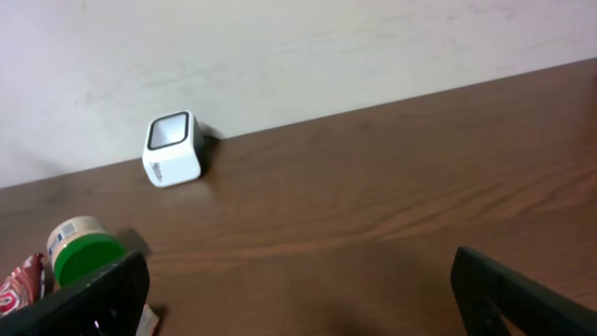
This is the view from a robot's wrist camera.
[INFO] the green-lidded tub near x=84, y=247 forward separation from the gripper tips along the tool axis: 17.7 cm
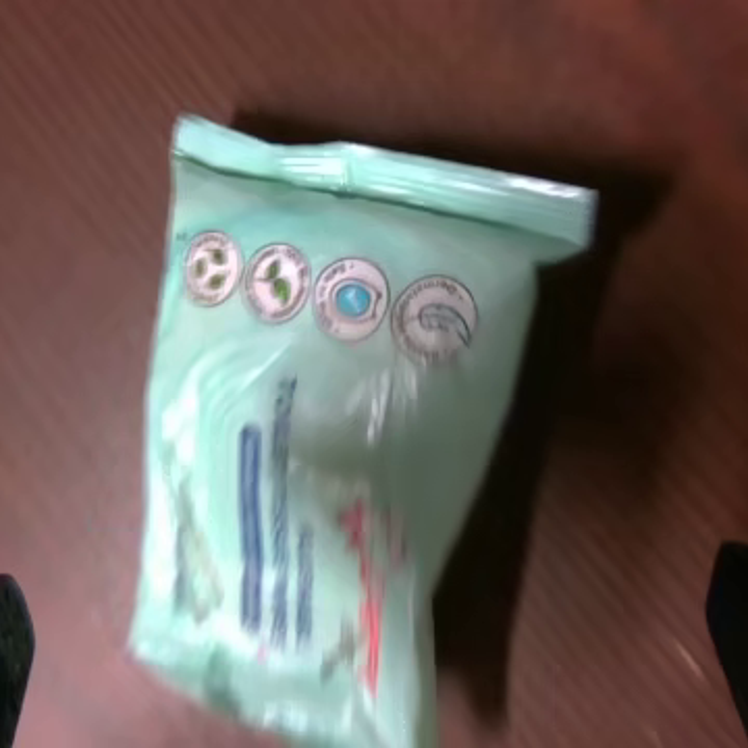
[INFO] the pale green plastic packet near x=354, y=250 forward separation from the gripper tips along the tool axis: 3.9 cm
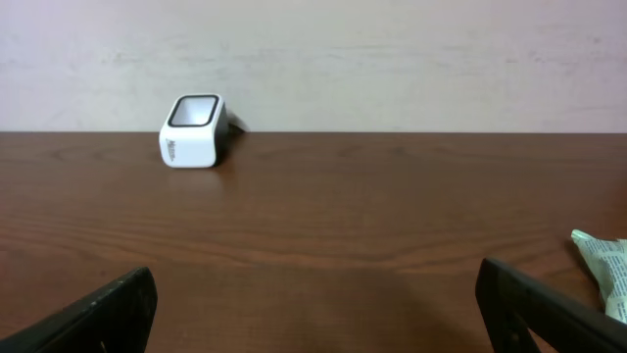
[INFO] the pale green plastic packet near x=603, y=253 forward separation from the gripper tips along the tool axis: 16.4 cm
